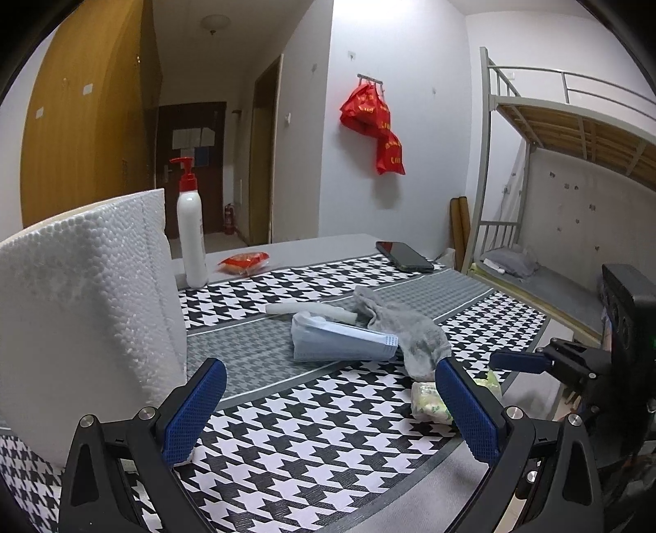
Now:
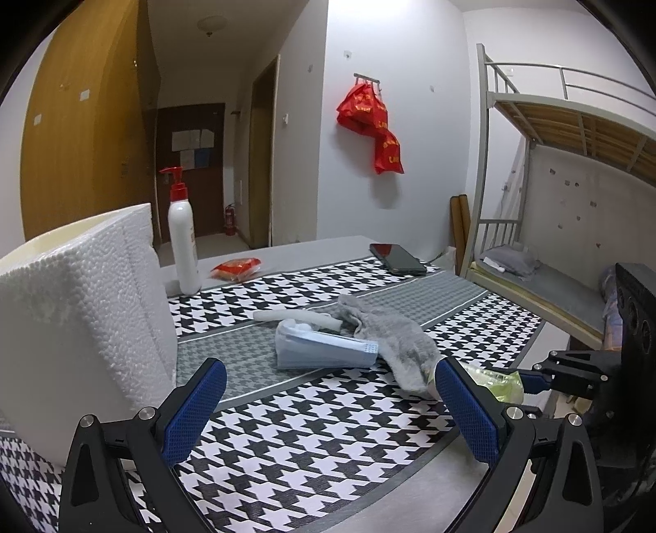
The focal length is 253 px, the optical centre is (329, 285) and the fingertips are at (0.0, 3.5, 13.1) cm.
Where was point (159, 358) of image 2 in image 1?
[172, 349]
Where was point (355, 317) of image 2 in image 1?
[371, 309]
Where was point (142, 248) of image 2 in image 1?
[157, 232]
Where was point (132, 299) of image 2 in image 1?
[148, 282]
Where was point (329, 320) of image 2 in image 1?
[344, 313]
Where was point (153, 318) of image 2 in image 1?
[166, 306]
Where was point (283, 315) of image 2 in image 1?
[297, 308]
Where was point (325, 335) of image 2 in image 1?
[345, 327]
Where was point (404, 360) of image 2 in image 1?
[414, 352]
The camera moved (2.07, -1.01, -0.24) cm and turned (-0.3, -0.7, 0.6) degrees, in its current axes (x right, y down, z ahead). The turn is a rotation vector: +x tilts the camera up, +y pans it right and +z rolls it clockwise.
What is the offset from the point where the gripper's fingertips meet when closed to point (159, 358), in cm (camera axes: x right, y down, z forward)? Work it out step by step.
Same point in image 1: (172, 349)
Lens distortion: too large to triangulate
Depth by eye ≈ 16.0 cm
Right of the camera ≈ -13.4 cm
Down from the camera ≈ 5.7 cm
Offset = (right, down, depth) − fingertips = (-13.4, 5.7, 16.0) − (0.0, 3.5, 13.1) = (-13.4, 2.2, 2.9) cm
Would the fingertips close on that exact spot? no
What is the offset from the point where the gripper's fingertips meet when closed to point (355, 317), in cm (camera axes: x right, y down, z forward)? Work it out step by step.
Same point in image 1: (371, 309)
Lens distortion: small
With the camera's turn undone = (371, 309) rotated by (0.3, 0.7, -0.6) degrees = (374, 307)
Parallax in x = 374 − 355 = 19 px
Pixels from centre = 374 − 329 = 45 px
Depth = (focal length × move right − pixels from centre × move ahead) ÷ parallax = (253 × 2.07 − 45 × (-0.24)) ÷ 19 = (523.71 − (-10.8)) ÷ 19 = 534.51 ÷ 19 = 28.1 cm
Right of the camera = (x − centre x) × depth ÷ focal length = (355 − 329) × 28.1 ÷ 253 = 2.9 cm
Down from the camera = (y − centre y) × depth ÷ focal length = (317 − 285) × 28.1 ÷ 253 = 3.6 cm
Offset = (right, down, depth) − fingertips = (2.9, 3.6, 28.1) − (0.0, 3.5, 13.1) = (2.9, 0.1, 15.0) cm
Would the fingertips close on that exact spot? no
